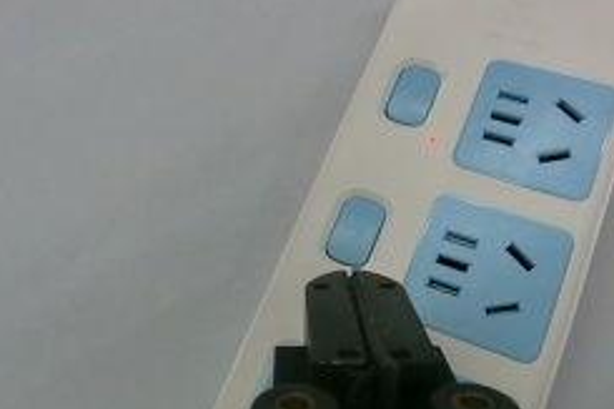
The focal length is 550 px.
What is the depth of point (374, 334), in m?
0.08
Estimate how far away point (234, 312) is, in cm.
16.9
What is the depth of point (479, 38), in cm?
15.0
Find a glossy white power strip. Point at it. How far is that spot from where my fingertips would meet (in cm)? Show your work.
Where the fingertips would meet: pixel (352, 315), depth ≈ 11.4 cm
Glossy white power strip: pixel (474, 139), depth ≈ 14.1 cm
Forward = object depth - fingertip depth = 14.1 - 11.4 = 2.7 cm
Right of the fingertips ≈ 3.4 cm
Down from the fingertips ≈ -4.4 cm
Total distance = sqrt(forward^2 + right^2 + down^2) = sqrt(2.7^2 + 3.4^2 + (-4.4)^2) = 6.2 cm
